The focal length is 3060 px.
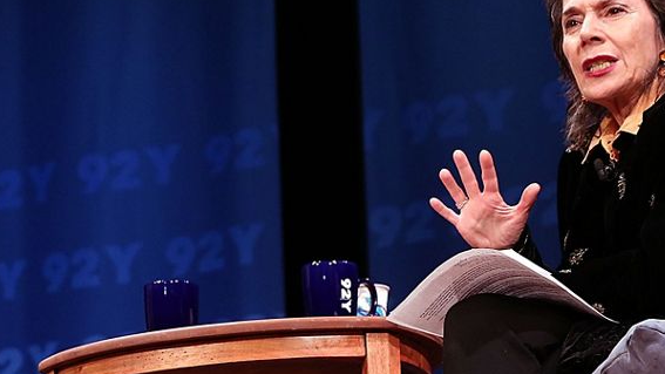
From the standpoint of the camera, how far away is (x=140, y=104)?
25.8ft

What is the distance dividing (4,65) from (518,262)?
14.2ft

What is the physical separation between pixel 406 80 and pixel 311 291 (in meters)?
2.14

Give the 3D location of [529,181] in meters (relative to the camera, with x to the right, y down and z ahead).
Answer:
(0.45, -0.01, 6.95)

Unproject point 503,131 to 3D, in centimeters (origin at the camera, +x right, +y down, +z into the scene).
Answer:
(39, -13, 703)

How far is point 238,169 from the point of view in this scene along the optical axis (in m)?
7.56

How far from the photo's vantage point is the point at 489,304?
4.31 m

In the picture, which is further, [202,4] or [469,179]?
[202,4]

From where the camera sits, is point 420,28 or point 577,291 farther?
point 420,28

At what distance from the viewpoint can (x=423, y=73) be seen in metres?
7.23

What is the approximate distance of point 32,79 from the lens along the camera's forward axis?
26.8 ft

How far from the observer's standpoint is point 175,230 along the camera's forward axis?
25.1 feet

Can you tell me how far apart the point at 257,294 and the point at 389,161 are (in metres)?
0.49

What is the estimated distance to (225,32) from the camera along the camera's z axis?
25.3ft

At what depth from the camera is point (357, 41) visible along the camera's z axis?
286 inches

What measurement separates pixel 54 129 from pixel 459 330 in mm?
3908

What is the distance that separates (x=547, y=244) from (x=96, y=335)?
146 centimetres

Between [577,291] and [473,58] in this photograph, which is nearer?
[577,291]

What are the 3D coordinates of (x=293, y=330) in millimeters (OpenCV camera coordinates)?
(-59, 219, 4695)

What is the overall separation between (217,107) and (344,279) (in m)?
2.53

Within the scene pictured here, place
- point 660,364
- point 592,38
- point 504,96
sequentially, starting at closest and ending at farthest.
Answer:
point 660,364
point 592,38
point 504,96

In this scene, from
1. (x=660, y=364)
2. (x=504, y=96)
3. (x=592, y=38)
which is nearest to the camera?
(x=660, y=364)

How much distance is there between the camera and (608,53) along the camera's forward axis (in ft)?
16.4
